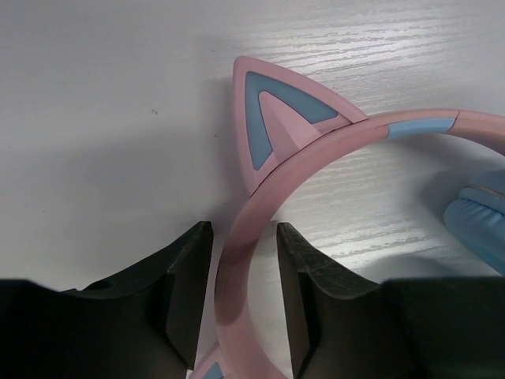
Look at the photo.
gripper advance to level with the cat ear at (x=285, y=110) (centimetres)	1.1
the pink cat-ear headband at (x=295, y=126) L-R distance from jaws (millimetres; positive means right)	21
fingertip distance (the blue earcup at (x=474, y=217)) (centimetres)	9.7
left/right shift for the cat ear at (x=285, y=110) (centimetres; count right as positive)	1.7
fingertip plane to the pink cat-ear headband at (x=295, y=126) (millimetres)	7
